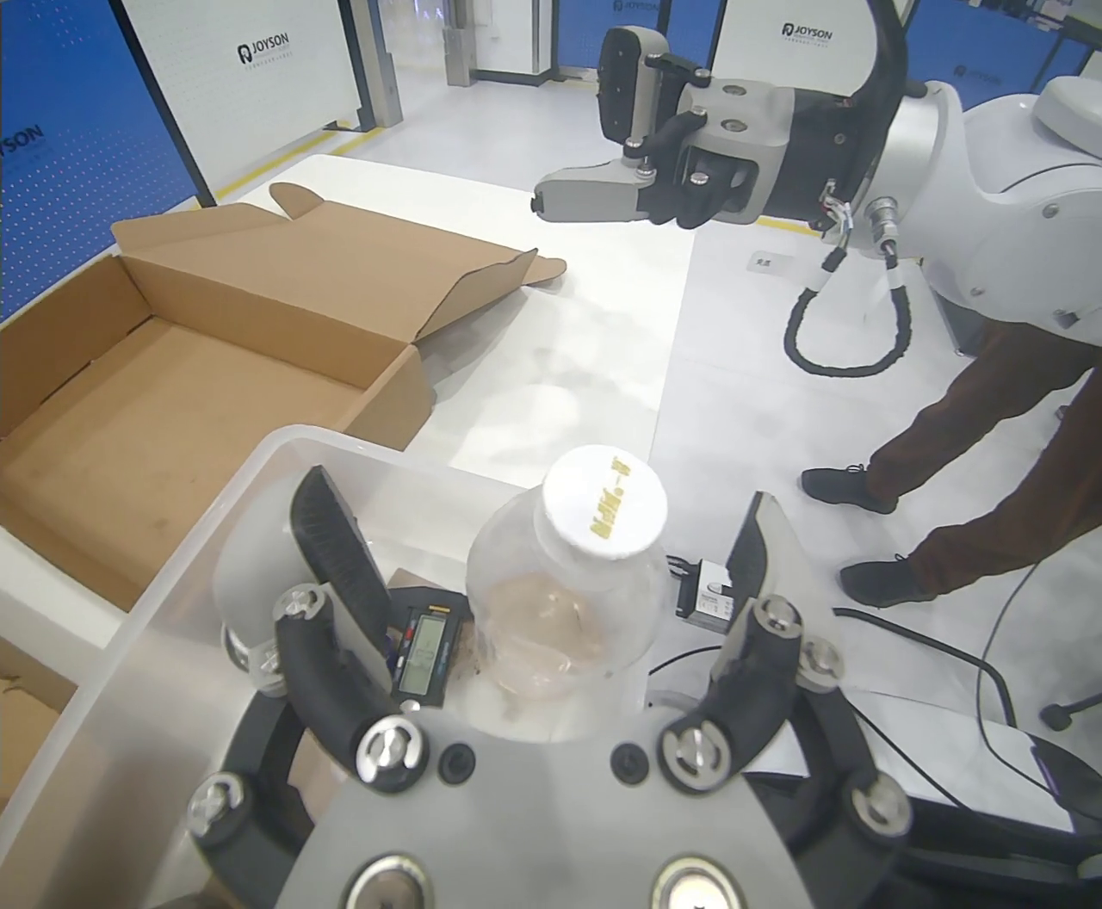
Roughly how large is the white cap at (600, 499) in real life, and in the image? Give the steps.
Real size: about 2.8 cm
Edges: (547, 473), (661, 530)
Size in pixels = sqrt((661 - 547)^2 + (530 - 473)^2) = 127 px
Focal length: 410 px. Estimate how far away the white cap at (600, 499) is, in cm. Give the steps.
Depth = focal length * real size / size in pixels = 410 * 2.8 / 127 = 9.0 cm
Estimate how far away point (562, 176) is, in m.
0.179
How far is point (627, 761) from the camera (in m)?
0.060
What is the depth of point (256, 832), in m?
0.058
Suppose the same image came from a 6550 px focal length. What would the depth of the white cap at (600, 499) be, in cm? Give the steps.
Depth = focal length * real size / size in pixels = 6550 * 2.8 / 127 = 144.4 cm
